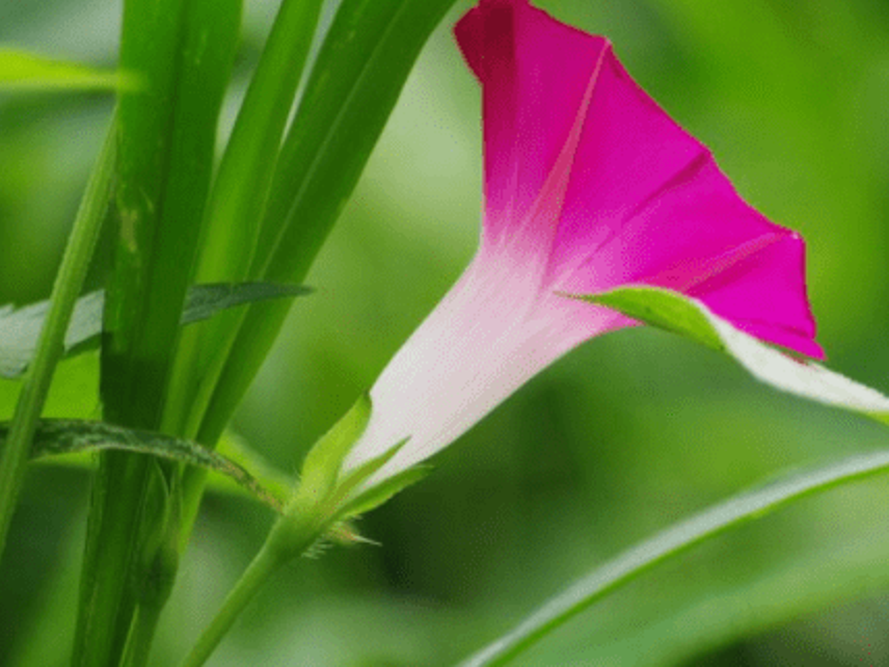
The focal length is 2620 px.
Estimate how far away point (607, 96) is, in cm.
29.1
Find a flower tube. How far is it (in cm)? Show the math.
Location: (572, 233)
Edges: (389, 474), (663, 113)
Apparent span = √((663 - 389)² + (474 - 113)²) = 453 px
Actual span ≈ 5.1 cm
Distance = focal length × actual span / apparent span = 2620 × 5.1 / 453 = 29.5 cm
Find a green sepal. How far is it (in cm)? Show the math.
Location: (335, 447)
Edges: (308, 491), (368, 393)
Apparent span = √((368 - 308)² + (491 - 393)²) = 115 px
Actual span ≈ 1.2 cm
Distance = focal length × actual span / apparent span = 2620 × 1.2 / 115 = 27.3 cm
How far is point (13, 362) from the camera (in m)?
0.26
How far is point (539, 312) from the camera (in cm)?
29.0
